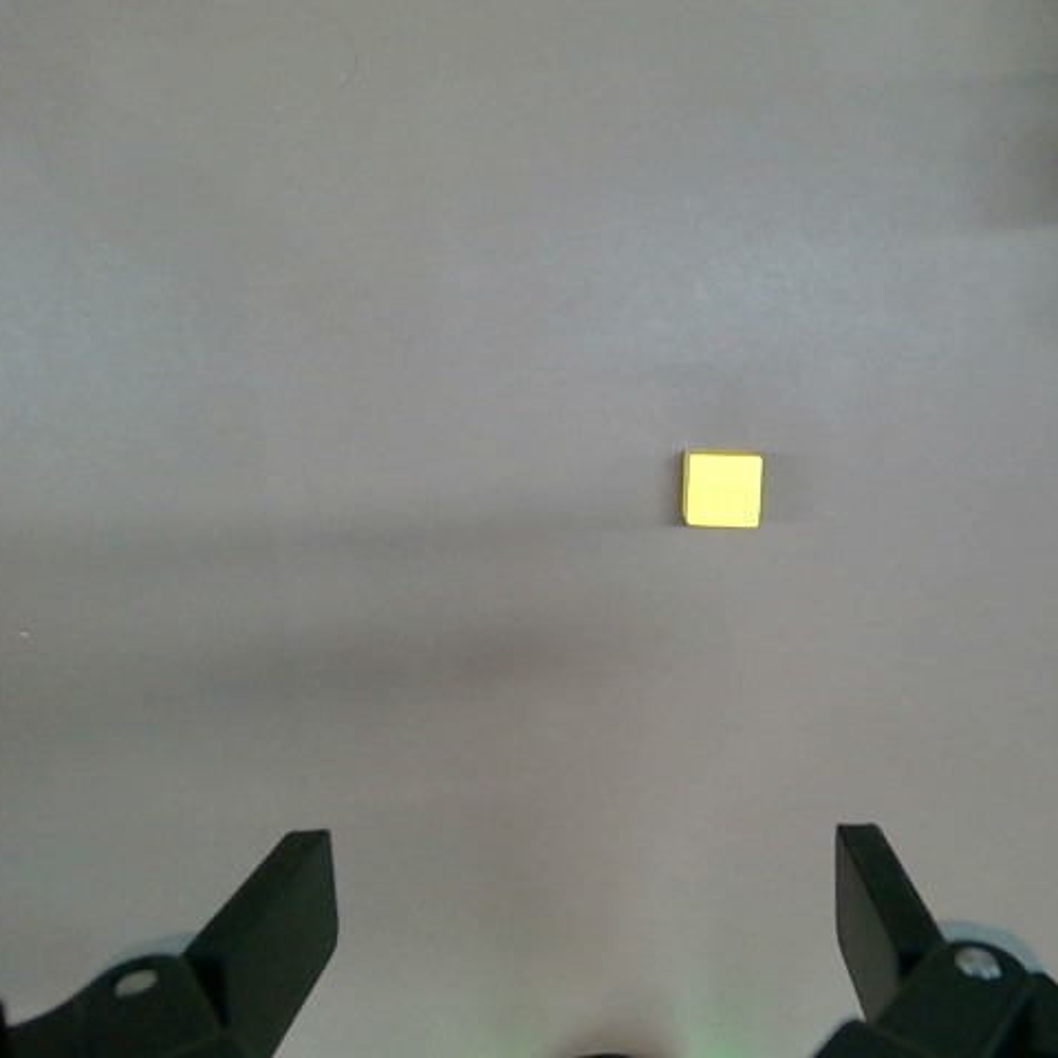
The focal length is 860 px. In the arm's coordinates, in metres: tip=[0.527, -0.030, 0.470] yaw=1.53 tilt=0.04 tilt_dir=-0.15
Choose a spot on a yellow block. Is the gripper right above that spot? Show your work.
Yellow block: pixel (721, 486)
Going straight down, the gripper lands at: (624, 512)
Error right in the picture ≈ 0.068 m
Error up in the picture ≈ 0.025 m
Picture right, in the arm's axes = (cos(yaw), sin(yaw)) = (cos(1.53), sin(1.53)) = (0.041, 0.999)
Picture up, in the arm's axes = (-sin(yaw), cos(yaw)) = (-0.999, 0.041)
Move = error right × picture right + error up × picture up = 0.068 × (0.041, 0.999) + 0.025 × (-0.999, 0.041) = (-0.022, 0.069) m
Goal = tip + move = (0.527, -0.030) + (-0.022, 0.069) = (0.505, 0.039) m
Length of the move = √((-0.022)² + 0.069²) = 0.072 m
Lined up (within 0.02 m)? 0.072 ≥ 0.02, so no
